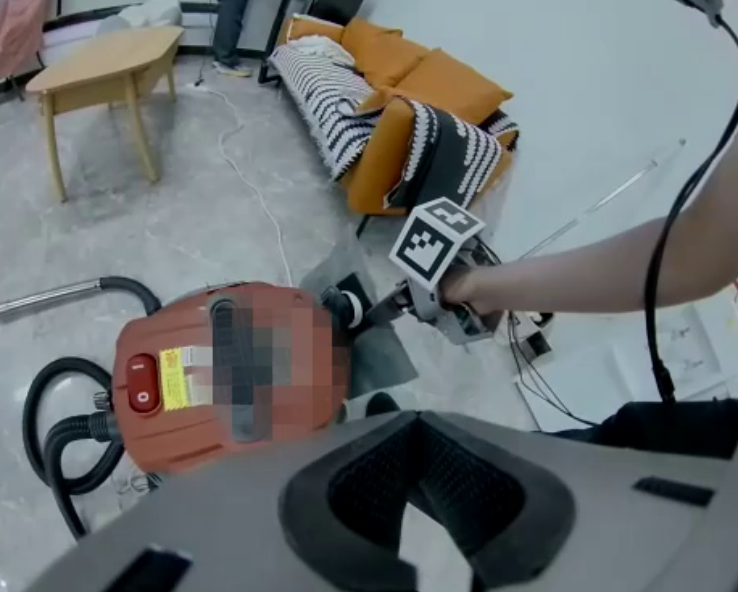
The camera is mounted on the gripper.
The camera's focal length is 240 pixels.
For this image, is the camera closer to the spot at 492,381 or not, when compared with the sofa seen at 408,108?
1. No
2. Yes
1
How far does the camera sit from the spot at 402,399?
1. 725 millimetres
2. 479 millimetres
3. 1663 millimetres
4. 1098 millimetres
1
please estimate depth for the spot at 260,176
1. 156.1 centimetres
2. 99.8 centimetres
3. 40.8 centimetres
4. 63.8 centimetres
2
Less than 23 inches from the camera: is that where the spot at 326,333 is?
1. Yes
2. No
1
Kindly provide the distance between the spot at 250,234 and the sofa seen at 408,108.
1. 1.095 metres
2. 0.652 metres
2
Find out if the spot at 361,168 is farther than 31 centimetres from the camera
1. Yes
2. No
1
